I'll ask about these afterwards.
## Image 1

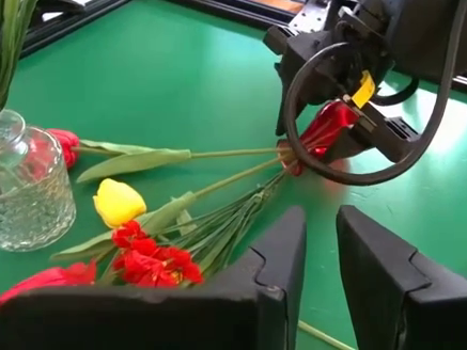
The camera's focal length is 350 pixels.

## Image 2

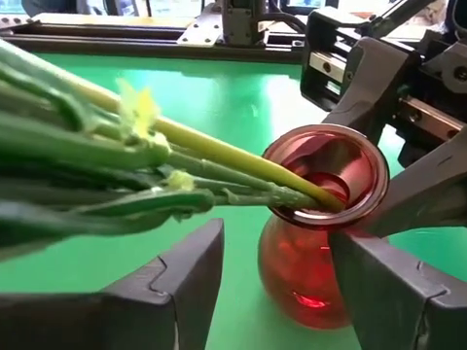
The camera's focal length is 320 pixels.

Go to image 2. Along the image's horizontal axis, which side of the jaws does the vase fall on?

right

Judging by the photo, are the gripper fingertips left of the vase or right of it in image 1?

right

